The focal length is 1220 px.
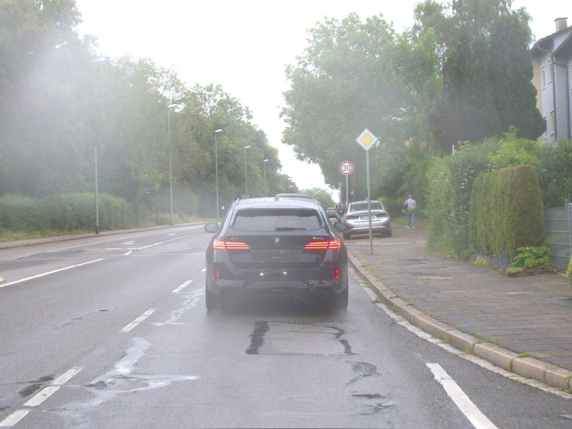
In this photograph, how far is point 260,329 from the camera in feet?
49.3

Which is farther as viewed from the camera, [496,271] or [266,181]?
[496,271]

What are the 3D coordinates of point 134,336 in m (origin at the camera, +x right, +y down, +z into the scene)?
(-1.66, 1.33, 13.41)

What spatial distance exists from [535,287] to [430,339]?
536cm

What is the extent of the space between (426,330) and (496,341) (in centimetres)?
225

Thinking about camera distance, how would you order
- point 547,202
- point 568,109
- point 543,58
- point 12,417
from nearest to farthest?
point 12,417 < point 547,202 < point 568,109 < point 543,58

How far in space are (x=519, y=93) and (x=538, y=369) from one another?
45.2 meters

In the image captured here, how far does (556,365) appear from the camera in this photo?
34.3ft

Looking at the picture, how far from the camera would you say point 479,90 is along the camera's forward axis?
5450cm

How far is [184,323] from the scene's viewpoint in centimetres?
1492

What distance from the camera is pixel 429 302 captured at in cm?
1626

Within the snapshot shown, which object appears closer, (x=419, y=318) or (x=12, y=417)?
(x=12, y=417)

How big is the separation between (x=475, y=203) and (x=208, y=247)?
485 inches

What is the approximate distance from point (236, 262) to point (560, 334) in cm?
433

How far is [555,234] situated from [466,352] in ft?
30.8

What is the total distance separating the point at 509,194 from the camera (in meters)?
22.2

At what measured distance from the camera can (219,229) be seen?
15.1 meters

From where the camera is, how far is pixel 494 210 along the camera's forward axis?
78.3 feet

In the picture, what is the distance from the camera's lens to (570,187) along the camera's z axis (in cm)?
2424

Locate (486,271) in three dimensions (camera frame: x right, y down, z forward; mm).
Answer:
(3639, 1037, 22277)

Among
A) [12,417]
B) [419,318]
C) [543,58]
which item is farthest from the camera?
[543,58]

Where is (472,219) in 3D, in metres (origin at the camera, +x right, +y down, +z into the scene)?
(4.06, 0.11, 26.63)

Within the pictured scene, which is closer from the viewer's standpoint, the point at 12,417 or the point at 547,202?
the point at 12,417
